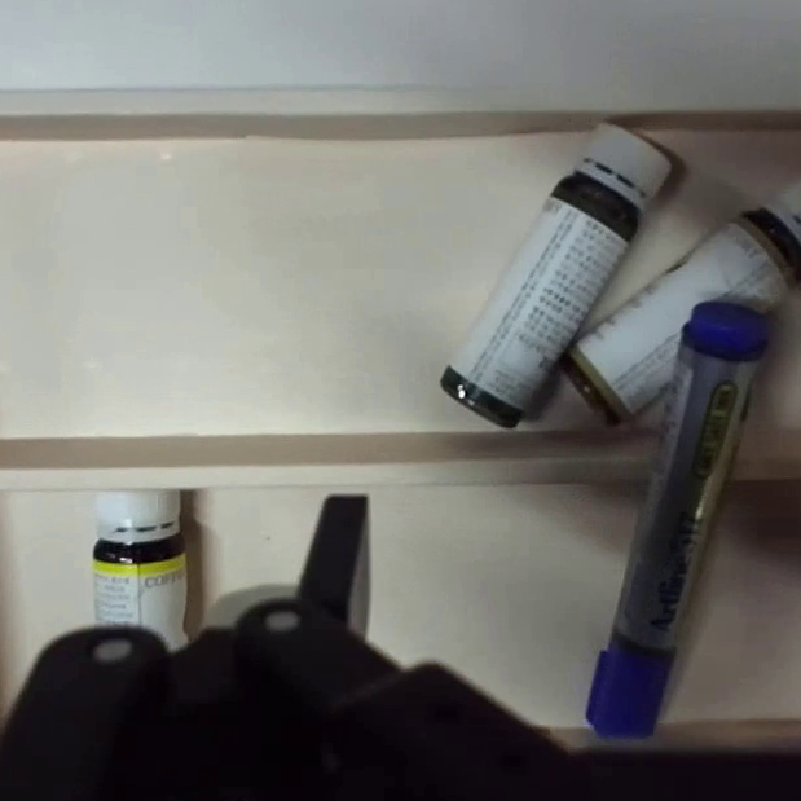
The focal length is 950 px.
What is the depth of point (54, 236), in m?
0.251
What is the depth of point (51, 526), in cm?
26.4
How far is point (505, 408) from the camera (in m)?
0.241
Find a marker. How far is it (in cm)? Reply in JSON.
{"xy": [725, 331], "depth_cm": 20.4}
